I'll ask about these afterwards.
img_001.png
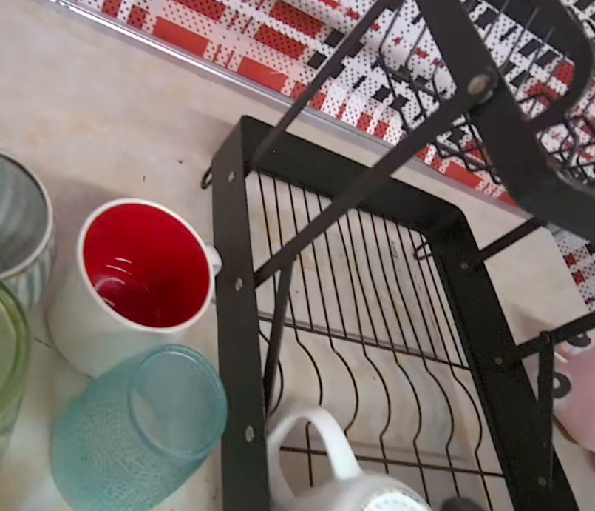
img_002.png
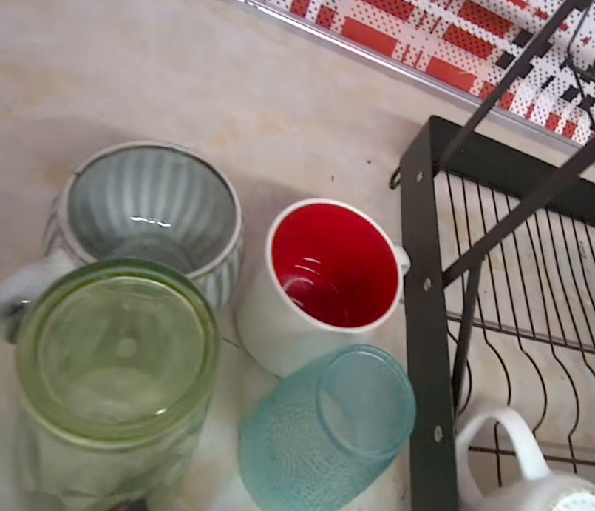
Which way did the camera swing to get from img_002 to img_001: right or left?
Right.
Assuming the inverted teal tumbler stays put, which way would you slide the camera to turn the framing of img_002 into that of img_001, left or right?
Right.
